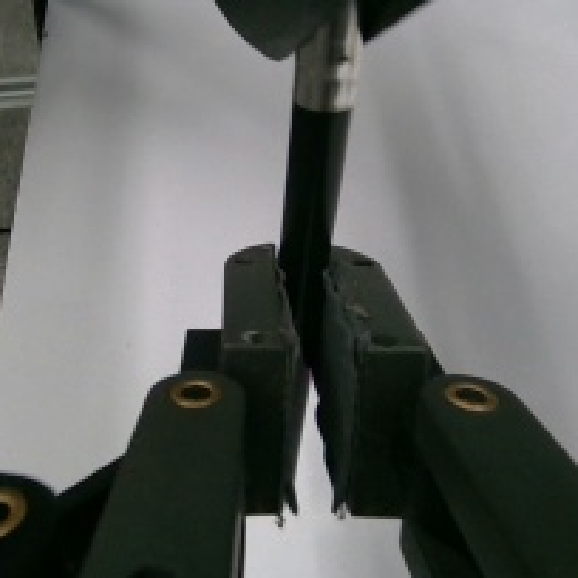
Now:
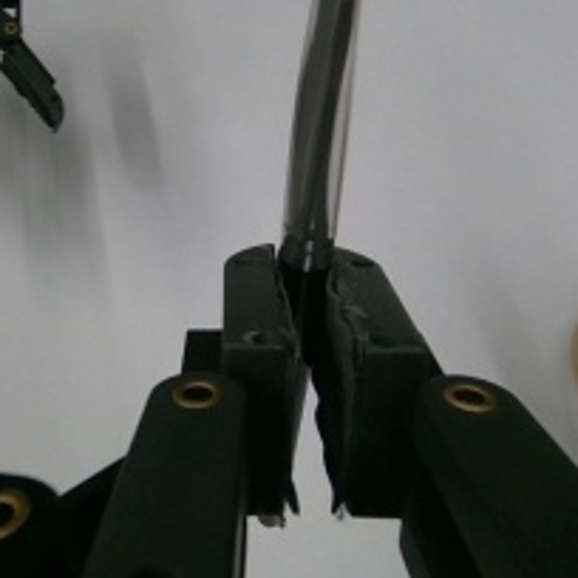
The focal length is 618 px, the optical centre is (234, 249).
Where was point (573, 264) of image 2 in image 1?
out of view
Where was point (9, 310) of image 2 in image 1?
[224, 254]
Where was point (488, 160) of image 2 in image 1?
out of view
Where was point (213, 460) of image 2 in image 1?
on the gripper
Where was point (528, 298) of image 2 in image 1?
out of view
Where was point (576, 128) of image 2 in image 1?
out of view
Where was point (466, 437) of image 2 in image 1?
on the gripper
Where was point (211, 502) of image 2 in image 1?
on the gripper
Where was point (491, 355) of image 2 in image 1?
out of view
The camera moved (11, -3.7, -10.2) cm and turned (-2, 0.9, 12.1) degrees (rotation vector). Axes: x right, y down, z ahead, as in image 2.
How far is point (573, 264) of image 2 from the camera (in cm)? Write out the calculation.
In image 1: out of view, so can't triangulate
Depth ≈ 28.4 cm
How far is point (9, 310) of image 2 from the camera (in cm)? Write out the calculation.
In image 1: (224, 254)
Lens distortion: small
Without the rotation = (224, 254) rotated by (2, -0.9, -12.1) degrees = (213, 236)
Parallax in x = 213 − 9 = 204 px
Pixels from centre = 213 − 234 = -21 px
Depth = (focal length × move right − pixels from centre × move ahead) ÷ parallax = (618 × 11 − (-21) × (-10.2)) ÷ 204 = (6798 − 214.2) ÷ 204 = 6583.8 ÷ 204 = 32.3 cm
